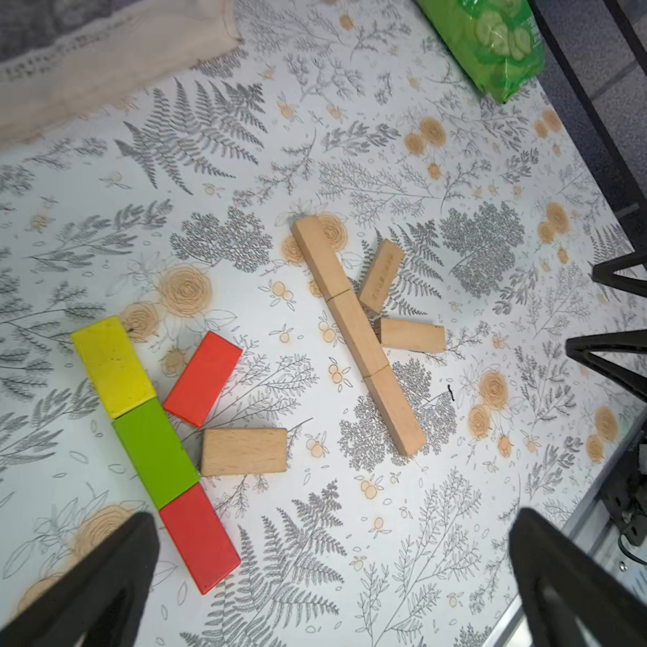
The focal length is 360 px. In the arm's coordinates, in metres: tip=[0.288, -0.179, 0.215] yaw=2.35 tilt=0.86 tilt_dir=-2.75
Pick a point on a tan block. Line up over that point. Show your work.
Tan block: at (238, 452)
Going straight down, the gripper lands at: (223, 476)
Offset right in the image ≈ 0.009 m
Offset up in the image ≈ 0.015 m
Image right, in the arm's axes = (cos(yaw), sin(yaw)) = (cos(2.35), sin(2.35)) = (-0.703, 0.711)
Image up, in the arm's axes = (-sin(yaw), cos(yaw)) = (-0.711, -0.703)
Move = offset right × image right + offset up × image up = 0.009 × (-0.703, 0.711) + 0.015 × (-0.711, -0.703) = (-0.017, -0.004) m
Target = tip + move = (0.288, -0.179) + (-0.017, -0.004) = (0.271, -0.183) m
Distance to move = √((-0.017)² + (-0.004)²) = 0.017 m
Lined up before moving (within 0.02 m)? 0.017 < 0.02, so yes
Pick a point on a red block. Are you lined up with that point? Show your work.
Red block: at (199, 535)
Going straight down, the gripper lands at: (223, 476)
Offset right in the image ≈ -0.013 m
Offset up in the image ≈ -0.033 m
Image right, in the arm's axes = (cos(yaw), sin(yaw)) = (cos(2.35), sin(2.35)) = (-0.703, 0.711)
Image up, in the arm's axes = (-sin(yaw), cos(yaw)) = (-0.711, -0.703)
Move = offset right × image right + offset up × image up = -0.013 × (-0.703, 0.711) + (-0.033) × (-0.711, -0.703) = (0.033, 0.014) m
Target = tip + move = (0.288, -0.179) + (0.033, 0.014) = (0.321, -0.165) m
Distance to move = √(0.033² + 0.014²) = 0.036 m
Lined up (within 0.02 m)? 0.036 ≥ 0.02, so no
